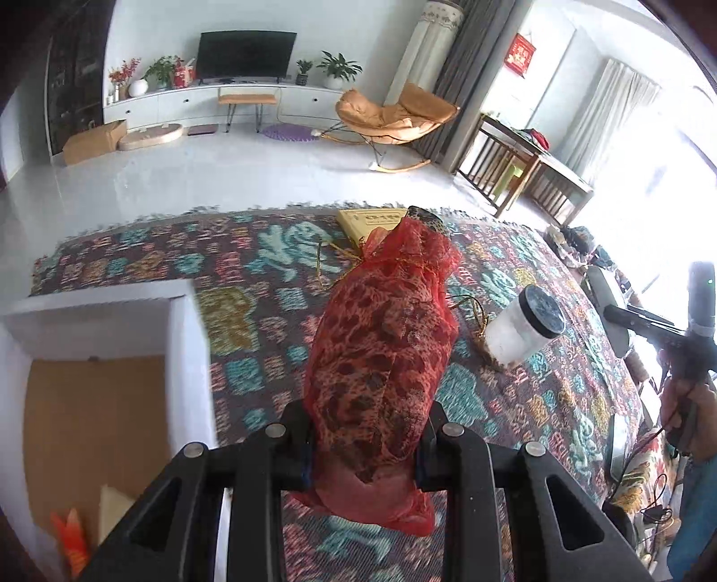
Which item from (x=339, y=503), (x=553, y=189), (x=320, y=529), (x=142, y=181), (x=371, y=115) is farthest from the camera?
(x=553, y=189)

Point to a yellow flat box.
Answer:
[372,221]

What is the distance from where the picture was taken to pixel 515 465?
0.06 m

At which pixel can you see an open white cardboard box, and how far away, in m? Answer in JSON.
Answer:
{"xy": [179, 340], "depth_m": 0.178}

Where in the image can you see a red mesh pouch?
(381, 358)

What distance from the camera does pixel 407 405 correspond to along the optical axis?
0.08 metres

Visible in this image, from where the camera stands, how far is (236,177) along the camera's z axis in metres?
1.42

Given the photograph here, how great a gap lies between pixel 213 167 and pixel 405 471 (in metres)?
1.94

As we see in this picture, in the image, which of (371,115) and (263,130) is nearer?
(371,115)

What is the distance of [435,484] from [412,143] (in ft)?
9.79

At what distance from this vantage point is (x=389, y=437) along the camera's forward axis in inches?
3.00

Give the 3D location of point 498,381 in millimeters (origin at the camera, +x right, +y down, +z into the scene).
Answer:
(206, 113, 373)

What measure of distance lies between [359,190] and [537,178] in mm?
2577

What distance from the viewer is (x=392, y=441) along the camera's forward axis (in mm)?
76

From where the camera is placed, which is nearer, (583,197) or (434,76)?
(434,76)

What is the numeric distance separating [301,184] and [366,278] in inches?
64.65

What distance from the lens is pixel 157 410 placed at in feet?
0.71

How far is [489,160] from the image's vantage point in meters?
2.03

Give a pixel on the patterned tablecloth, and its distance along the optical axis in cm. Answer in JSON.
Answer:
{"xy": [251, 286], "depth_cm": 34.7}

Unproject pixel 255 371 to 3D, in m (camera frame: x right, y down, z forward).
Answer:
(-0.118, 0.071, 0.283)

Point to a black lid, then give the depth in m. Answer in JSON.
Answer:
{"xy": [546, 310], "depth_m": 0.320}

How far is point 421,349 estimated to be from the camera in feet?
0.31
